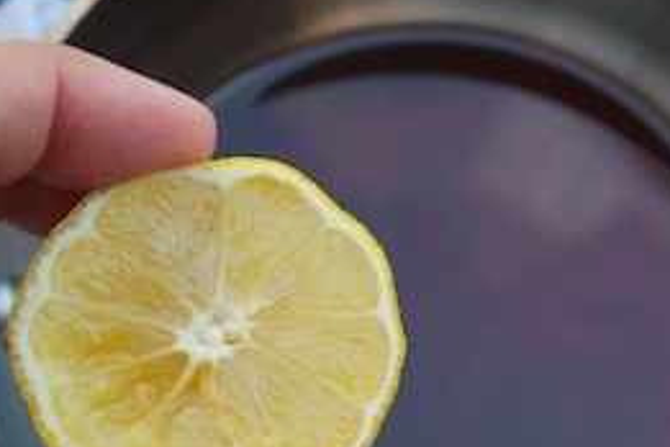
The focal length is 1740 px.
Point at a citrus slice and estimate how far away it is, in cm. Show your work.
Pixel: (209, 332)
Edge pixels: (8, 332), (399, 327)
Span in the image = √((399 - 8)² + (332 - 327)²) = 391 px
Physical span ≈ 5.5 cm
Distance = focal length × physical span / span in the image = 1740 × 5.5 / 391 = 24.5 cm
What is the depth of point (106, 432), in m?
0.240
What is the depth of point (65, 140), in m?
0.257
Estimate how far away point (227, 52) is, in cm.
33.3
